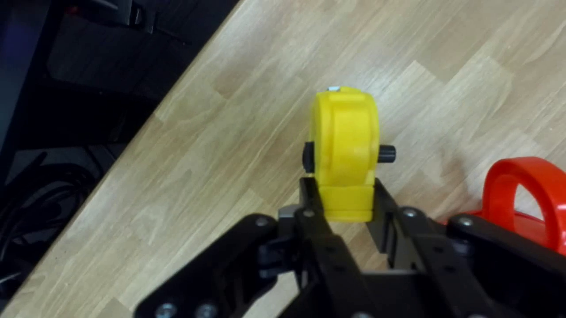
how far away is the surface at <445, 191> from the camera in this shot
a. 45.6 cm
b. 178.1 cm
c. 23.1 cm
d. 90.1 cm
c. 23.1 cm
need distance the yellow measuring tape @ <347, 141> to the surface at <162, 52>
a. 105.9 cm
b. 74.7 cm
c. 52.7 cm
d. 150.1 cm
a. 105.9 cm
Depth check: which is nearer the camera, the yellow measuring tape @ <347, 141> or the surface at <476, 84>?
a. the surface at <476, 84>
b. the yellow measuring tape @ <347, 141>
b. the yellow measuring tape @ <347, 141>
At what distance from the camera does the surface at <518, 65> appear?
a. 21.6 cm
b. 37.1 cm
a. 21.6 cm
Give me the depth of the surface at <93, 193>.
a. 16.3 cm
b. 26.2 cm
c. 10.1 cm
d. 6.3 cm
b. 26.2 cm
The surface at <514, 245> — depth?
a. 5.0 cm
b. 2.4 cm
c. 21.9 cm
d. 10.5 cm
d. 10.5 cm
